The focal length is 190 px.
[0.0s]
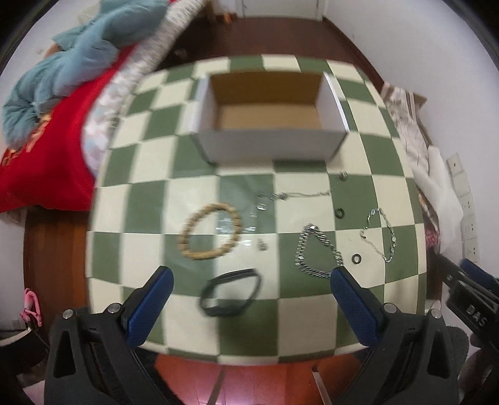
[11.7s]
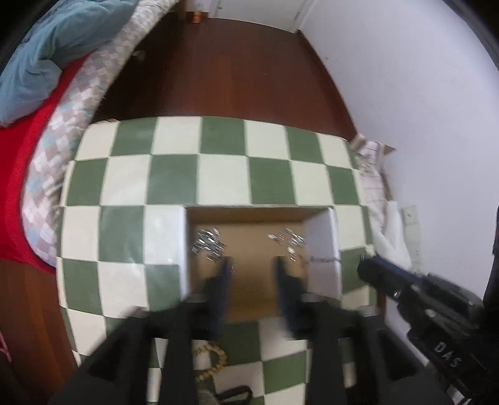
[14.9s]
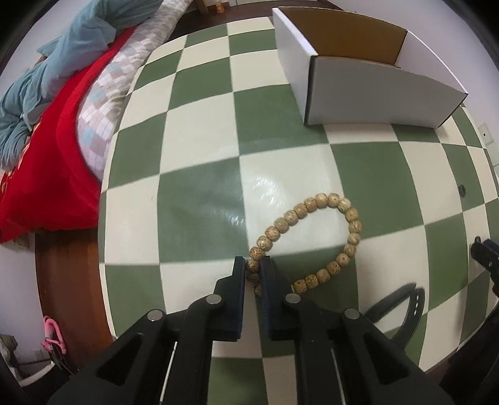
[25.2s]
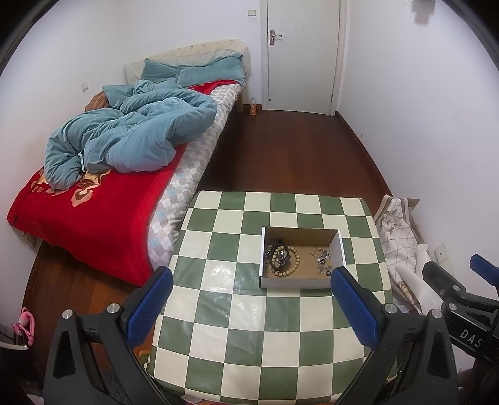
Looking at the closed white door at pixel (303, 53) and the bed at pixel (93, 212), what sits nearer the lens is the bed.
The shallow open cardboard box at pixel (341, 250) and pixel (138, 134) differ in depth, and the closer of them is the shallow open cardboard box at pixel (341, 250).
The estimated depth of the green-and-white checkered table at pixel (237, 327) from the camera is 347 millimetres.
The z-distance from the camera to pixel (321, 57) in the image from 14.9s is 79 millimetres.
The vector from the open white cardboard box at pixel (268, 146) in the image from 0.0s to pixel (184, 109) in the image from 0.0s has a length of 190 millimetres.
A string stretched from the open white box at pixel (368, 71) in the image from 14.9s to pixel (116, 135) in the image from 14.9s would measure 269 millimetres.
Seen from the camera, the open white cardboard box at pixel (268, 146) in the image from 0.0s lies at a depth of 223 millimetres.
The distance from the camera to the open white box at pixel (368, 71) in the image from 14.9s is 82 millimetres.
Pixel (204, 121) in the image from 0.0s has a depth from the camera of 229 millimetres.
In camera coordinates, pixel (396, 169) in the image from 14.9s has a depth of 127 millimetres.
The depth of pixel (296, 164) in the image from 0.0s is 253 millimetres.
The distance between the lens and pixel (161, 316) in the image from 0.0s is 208 millimetres.
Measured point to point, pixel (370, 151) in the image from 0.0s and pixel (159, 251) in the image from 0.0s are 350 millimetres apart.
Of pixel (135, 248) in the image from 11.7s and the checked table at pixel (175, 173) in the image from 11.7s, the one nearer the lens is pixel (135, 248) in the image from 11.7s.
